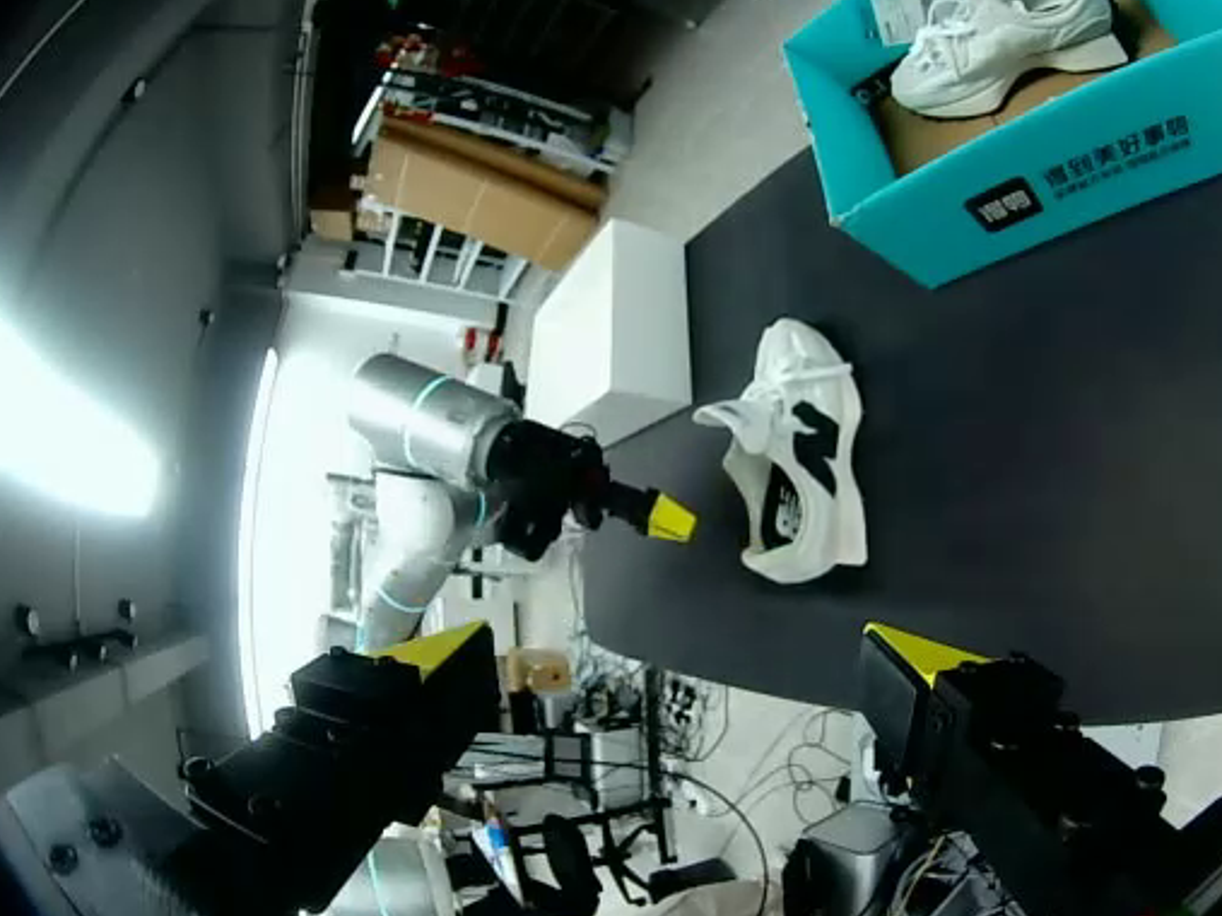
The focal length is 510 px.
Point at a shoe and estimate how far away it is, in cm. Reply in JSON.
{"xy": [794, 476], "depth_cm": 46.9}
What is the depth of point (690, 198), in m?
2.34
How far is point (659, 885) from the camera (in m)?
1.40
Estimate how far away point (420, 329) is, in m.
4.61
